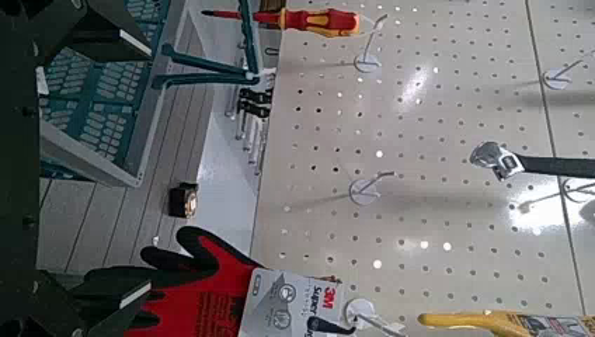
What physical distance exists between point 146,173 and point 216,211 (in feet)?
4.665

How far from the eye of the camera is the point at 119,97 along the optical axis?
34.4 centimetres

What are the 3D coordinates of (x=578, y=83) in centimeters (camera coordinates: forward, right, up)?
(45.0, 41.8, 13.0)

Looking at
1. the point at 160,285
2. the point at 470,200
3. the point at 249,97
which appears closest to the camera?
the point at 160,285

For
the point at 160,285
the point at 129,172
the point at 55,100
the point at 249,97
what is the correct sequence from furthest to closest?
the point at 249,97, the point at 55,100, the point at 129,172, the point at 160,285

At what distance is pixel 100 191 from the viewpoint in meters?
0.496

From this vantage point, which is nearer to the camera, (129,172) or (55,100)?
(129,172)

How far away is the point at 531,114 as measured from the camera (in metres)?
0.434

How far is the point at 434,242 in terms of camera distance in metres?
0.376

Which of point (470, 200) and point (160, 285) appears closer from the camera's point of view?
point (160, 285)

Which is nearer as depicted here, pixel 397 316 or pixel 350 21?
pixel 397 316

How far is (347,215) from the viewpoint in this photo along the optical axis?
38.6 cm

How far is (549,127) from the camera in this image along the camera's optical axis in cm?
42.8

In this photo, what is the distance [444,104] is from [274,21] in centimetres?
26.5

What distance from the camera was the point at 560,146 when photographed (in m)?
0.419

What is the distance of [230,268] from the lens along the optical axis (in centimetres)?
26.6

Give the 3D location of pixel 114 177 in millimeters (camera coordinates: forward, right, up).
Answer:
(270, -165, -6)

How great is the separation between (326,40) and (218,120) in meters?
1.586

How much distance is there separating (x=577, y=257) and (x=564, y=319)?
0.113 metres

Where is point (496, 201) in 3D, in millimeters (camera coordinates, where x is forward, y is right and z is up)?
(393, 257, -41)

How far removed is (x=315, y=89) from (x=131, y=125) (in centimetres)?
24.7

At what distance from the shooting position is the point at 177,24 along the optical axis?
0.377 meters

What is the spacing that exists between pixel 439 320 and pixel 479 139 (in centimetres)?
26.3
